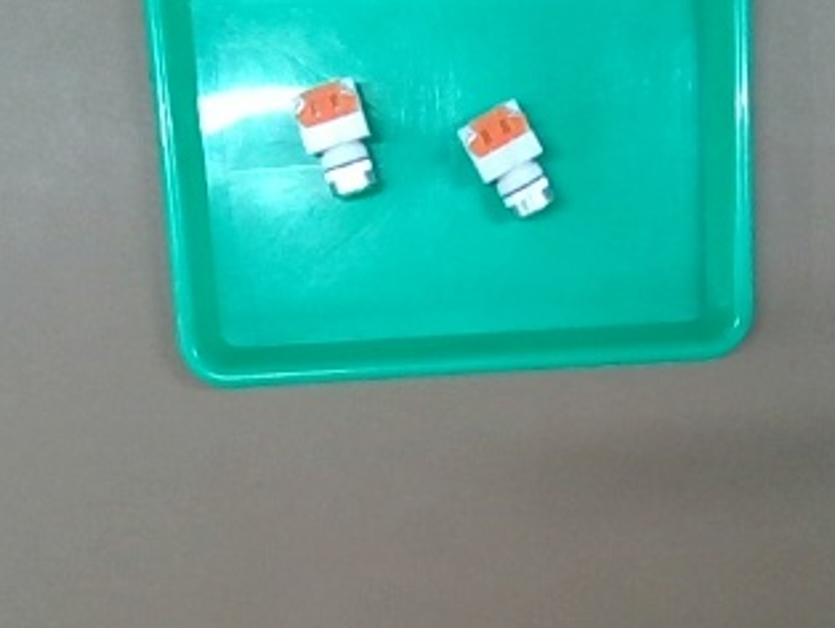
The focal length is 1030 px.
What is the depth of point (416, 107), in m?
0.605
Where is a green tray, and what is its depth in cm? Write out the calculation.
Pixel: (604, 22)
Endpoints: (163, 167), (749, 129)
Size in pixels = √((749 − 163)² + (167 − 129)²) = 587 px
Physical size ≈ 33.6 cm
Depth = focal length × physical size / size in pixels = 1030 × 33.6 / 587 = 59.0 cm
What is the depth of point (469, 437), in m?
0.640
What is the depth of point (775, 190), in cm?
61.6
